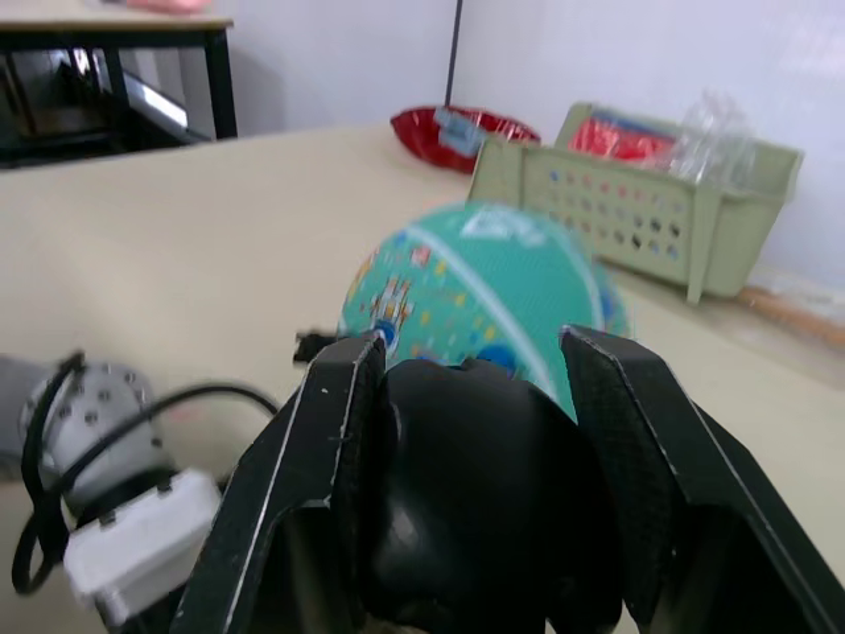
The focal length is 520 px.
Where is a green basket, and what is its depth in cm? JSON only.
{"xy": [676, 230], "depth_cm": 48.5}
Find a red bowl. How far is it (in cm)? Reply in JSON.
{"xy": [415, 126], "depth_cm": 80.1}
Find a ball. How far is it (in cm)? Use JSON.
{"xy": [482, 280], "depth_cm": 24.2}
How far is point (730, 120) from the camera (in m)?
0.556
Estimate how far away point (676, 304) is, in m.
0.501
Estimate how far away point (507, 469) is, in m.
0.070
